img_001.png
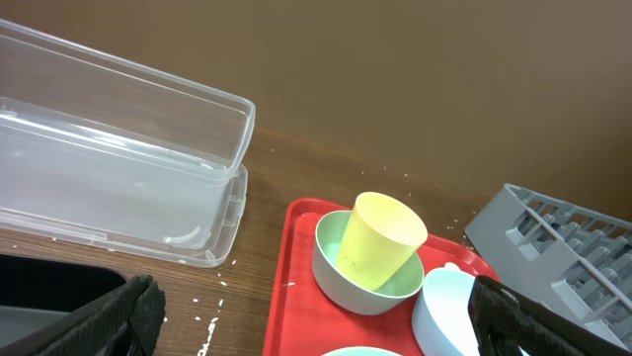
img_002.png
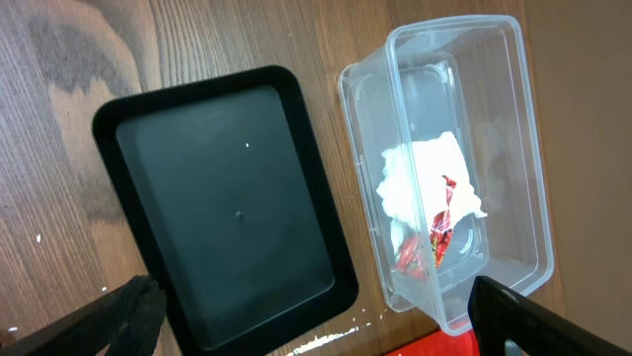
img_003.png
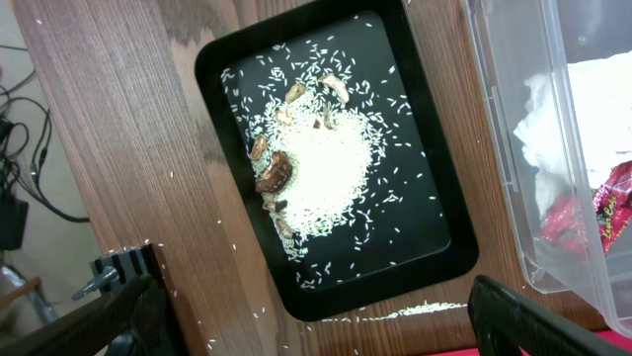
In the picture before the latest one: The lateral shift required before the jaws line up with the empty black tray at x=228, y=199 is nine centimetres left.
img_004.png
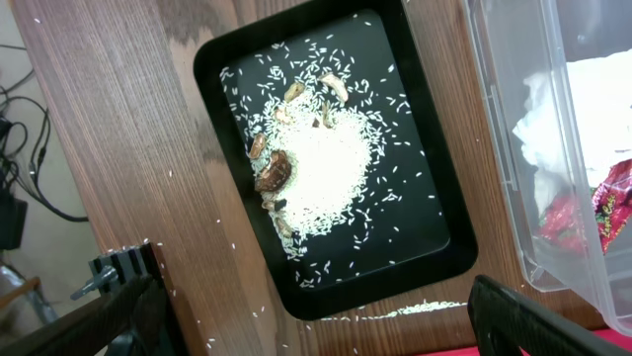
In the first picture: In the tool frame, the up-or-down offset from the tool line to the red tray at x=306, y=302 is seventeen centimetres down.
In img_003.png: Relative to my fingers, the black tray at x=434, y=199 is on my right.
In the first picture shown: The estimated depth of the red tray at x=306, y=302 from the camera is thirty centimetres.
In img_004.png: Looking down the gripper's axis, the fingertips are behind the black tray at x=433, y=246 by nineteen centimetres.
